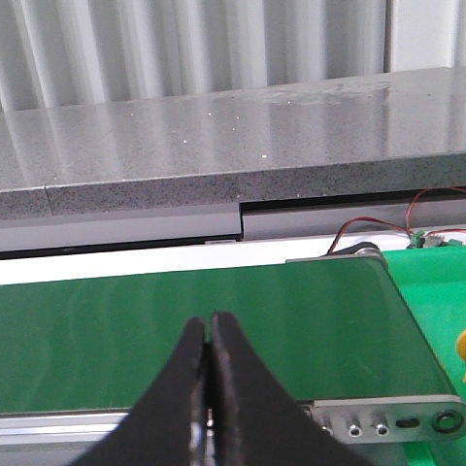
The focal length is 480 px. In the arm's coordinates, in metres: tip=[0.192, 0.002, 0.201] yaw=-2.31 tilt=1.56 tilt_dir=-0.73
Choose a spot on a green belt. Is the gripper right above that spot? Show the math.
Green belt: pixel (143, 331)
Spot straight below the gripper: below the picture
Error right in the picture: about -0.064 m
Error up in the picture: about 0.183 m
Picture right, in the arm's axes = (cos(yaw), sin(yaw)) = (cos(-2.31), sin(-2.31)) = (-0.674, -0.739)
Picture up, in the arm's axes = (-sin(yaw), cos(yaw)) = (0.739, -0.674)
Move = error right * picture right + error up * picture up = -0.064 * (-0.674, -0.739) + 0.183 * (0.739, -0.674) = (0.178, -0.076) m
Target = tip + move = (0.192, 0.002) + (0.178, -0.076) = (0.370, -0.074) m
Length of the move = sqrt(0.178^2 + (-0.076)^2) = 0.194 m
Lined up (within 0.02 m)? 0.194 >= 0.02, so no
